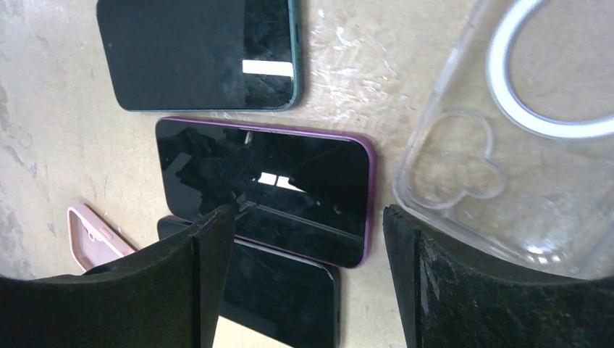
remaining end effector advance to the phone case at (292, 130) (m) = 0.035
hand lateral shift for the phone case at (292, 130) (m; positive means left) = 0.008
lateral move to align with the pink case at (98, 246) (m; positive means left) = 0.213
the dark phone at (280, 300) L-R distance from jaws (m; use signs: + is left) = 0.019
jaw tip to the purple-edged phone at (292, 175) distance (m) = 0.024
